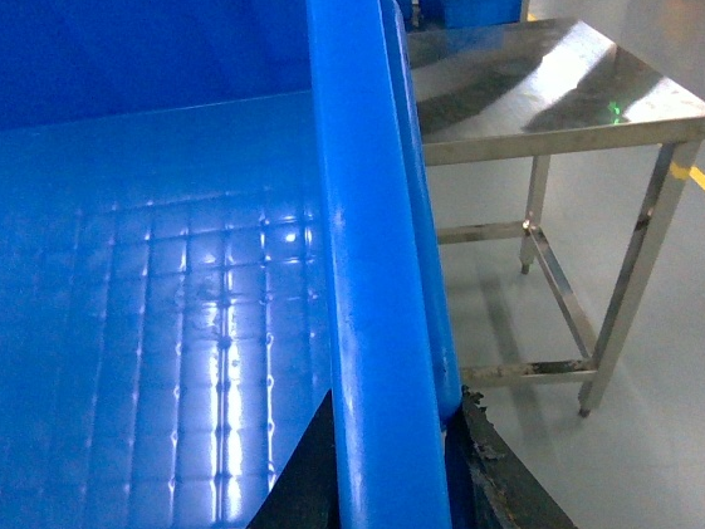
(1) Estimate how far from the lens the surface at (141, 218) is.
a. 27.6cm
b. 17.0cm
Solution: a. 27.6cm
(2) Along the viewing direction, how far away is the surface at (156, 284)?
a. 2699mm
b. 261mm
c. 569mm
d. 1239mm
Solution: b. 261mm
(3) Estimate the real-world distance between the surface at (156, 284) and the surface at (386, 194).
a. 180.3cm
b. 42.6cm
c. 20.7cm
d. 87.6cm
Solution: c. 20.7cm
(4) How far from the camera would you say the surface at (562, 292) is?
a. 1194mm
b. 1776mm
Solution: a. 1194mm
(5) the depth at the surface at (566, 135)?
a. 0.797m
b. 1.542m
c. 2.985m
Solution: a. 0.797m
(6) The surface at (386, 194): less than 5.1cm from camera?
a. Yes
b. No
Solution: b. No
